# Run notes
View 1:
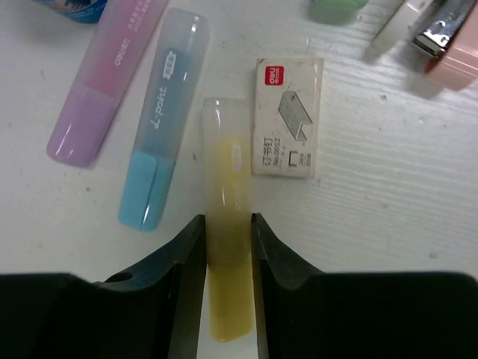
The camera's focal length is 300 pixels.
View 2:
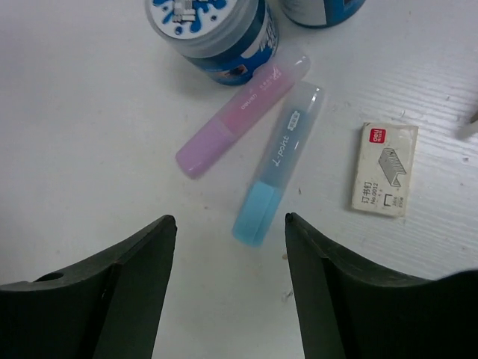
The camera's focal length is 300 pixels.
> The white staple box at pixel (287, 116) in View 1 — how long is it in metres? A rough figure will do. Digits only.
0.05
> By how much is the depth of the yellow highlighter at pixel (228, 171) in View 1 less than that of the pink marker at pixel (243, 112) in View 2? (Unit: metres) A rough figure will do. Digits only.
0.07
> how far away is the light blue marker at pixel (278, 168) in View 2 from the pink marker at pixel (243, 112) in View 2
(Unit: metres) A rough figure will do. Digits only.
0.05
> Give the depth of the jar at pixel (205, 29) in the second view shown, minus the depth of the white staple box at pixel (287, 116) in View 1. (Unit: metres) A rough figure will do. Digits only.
0.02
